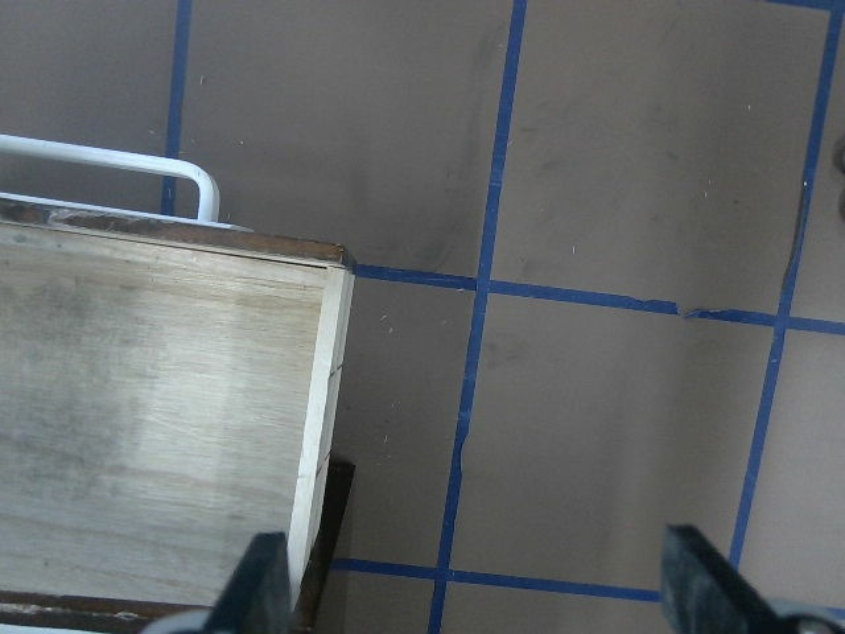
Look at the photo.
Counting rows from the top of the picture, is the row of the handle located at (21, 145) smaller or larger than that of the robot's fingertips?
smaller
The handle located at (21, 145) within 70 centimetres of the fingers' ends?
yes
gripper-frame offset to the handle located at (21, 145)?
left: 22.2 centimetres / up: 13.1 centimetres / forward: 16.7 centimetres
